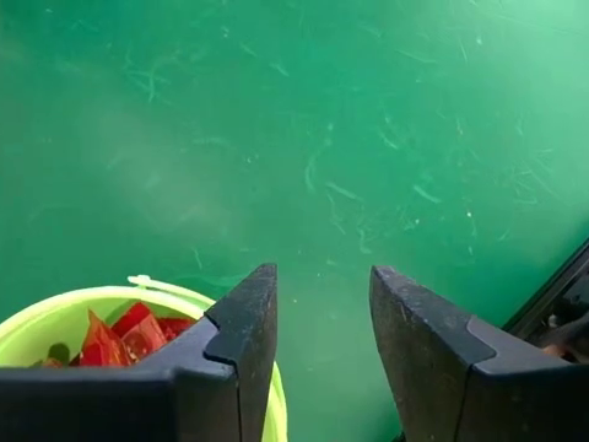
Prompt: What's the planar correction from the current tool axis to the red packet near [103, 354]?
Response: Left: 4.4 inches, down: 3.3 inches

Prompt: Along the approach vector, what's the offset from the TCP to the red packet near [103, 354]?
Response: Approx. 2.9 inches

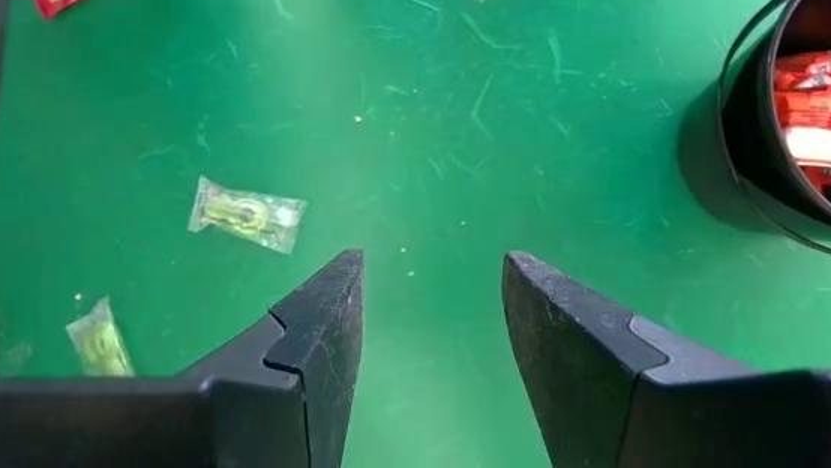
Prompt: What's the planar correction from the current tool axis to the black bucket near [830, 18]?
Response: Right: 9.0 inches, up: 2.1 inches

Prompt: Along the approach vector, what's the offset from the TCP to the black bucket?
Response: Approx. 7.5 inches

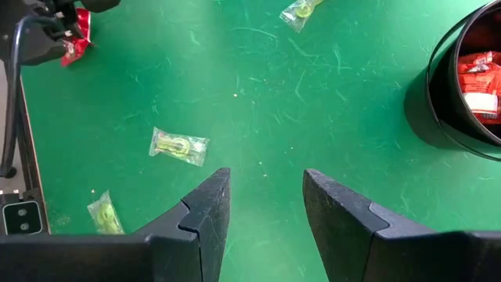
Prompt: What's the planar correction from the current tool axis to the red packet near [77, 44]?
Response: Left: 10.0 inches, up: 2.2 inches

Prompt: Along the approach vector, what's the offset from the TCP to the red packet near [77, 44]?
Response: Approx. 11.3 inches

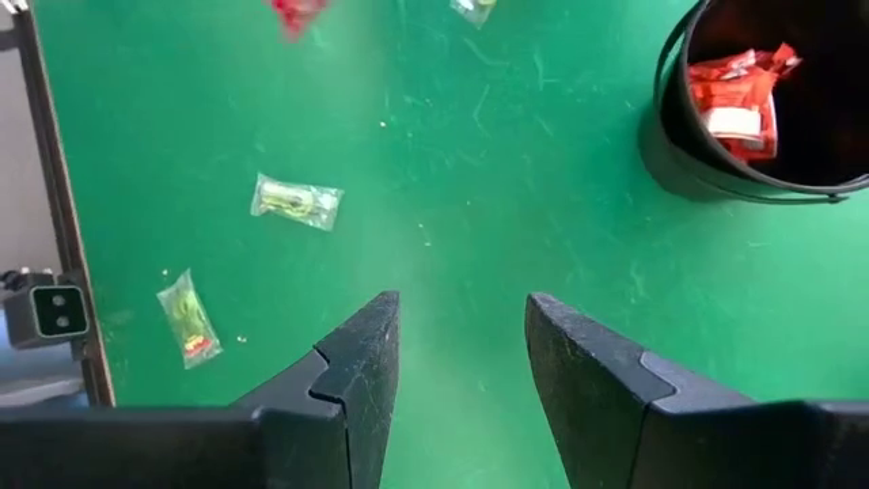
Prompt: Along the approach vector, what's the offset from the TCP to the black bucket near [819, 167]?
Response: Approx. 8.2 inches

